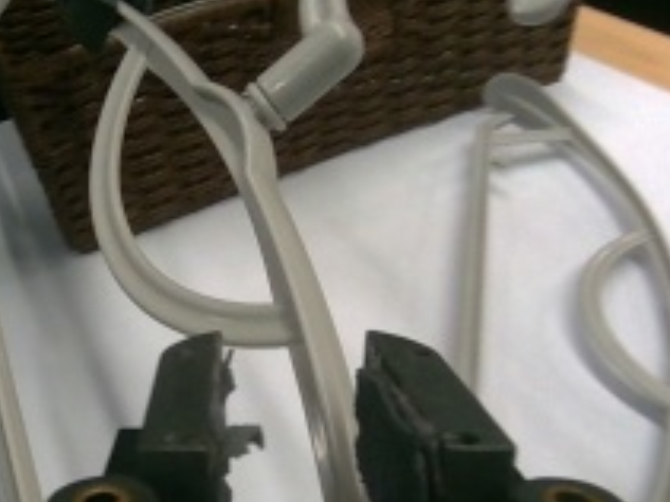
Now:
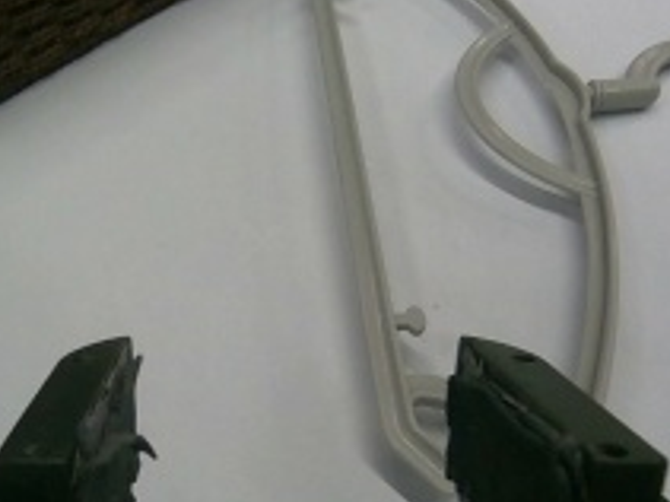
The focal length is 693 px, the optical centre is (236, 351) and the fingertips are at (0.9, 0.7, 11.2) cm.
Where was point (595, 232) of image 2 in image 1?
out of view
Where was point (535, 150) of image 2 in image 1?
[638, 357]
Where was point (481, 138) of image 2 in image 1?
[592, 334]
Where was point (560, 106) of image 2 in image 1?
out of view
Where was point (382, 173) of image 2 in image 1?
[497, 345]
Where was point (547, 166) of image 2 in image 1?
[646, 375]
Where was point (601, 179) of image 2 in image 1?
out of view
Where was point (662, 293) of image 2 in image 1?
out of view
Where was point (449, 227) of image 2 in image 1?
[544, 408]
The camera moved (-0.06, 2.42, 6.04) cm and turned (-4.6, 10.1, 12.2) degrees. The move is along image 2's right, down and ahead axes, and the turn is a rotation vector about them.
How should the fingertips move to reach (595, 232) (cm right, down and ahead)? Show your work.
Same point in image 1: out of view, so can't triangulate
Depth ≈ 24.9 cm
Right of the camera = (x − centre x) × depth ÷ focal length = (595 − 236) × 24.9 ÷ 693 = 12.9 cm
Down from the camera = (y − centre y) × depth ÷ focal length = (232 − 351) × 24.9 ÷ 693 = -4.3 cm
Offset = (right, down, depth) − fingertips = (12.9, -4.3, 24.9) − (0.9, 0.7, 11.2) = (12.0, -5.0, 13.7) cm
If I closed now, would that point be between the fingertips? no
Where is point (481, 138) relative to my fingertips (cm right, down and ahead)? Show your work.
Same point in image 1: (592, 334)
Lens distortion: small
Corrected for the turn = (592, 334) rotated by (4.6, -10.1, -12.2) degrees = (436, 223)
Disparity in y = 223 − 138 = 85 px
Pixels from centre = 223 − 351 = -128 px
Depth = (focal length × move down − pixels from centre × move ahead) ÷ disparity = (693 × 2.42 − (-128) × 6.04) ÷ 85 = (1677.06 − (-773.12)) ÷ 85 = 2450.18 ÷ 85 = 28.8 cm
Right of the camera = (x − centre x) × depth ÷ focal length = (481 − 236) × 28.8 ÷ 693 = 10.2 cm
Down from the camera = (y − centre y) × depth ÷ focal length = (138 − 351) × 28.8 ÷ 693 = -8.9 cm
Offset = (right, down, depth) − fingertips = (10.2, -8.9, 28.8) − (0.9, 0.7, 11.2) = (9.3, -9.6, 17.6) cm
If I closed now, would that point be between the fingertips? no
